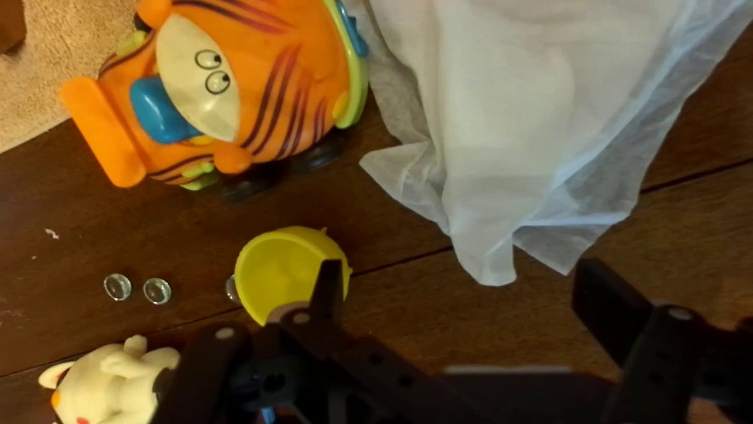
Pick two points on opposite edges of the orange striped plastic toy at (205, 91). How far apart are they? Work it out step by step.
Real size: about 13.1 cm
Edge pixels: (59, 96), (366, 86)
Size in pixels = sqrt((366 - 59)^2 + (96 - 86)^2) = 307 px
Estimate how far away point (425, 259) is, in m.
0.23
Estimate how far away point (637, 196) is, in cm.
19.4
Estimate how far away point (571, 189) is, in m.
0.19
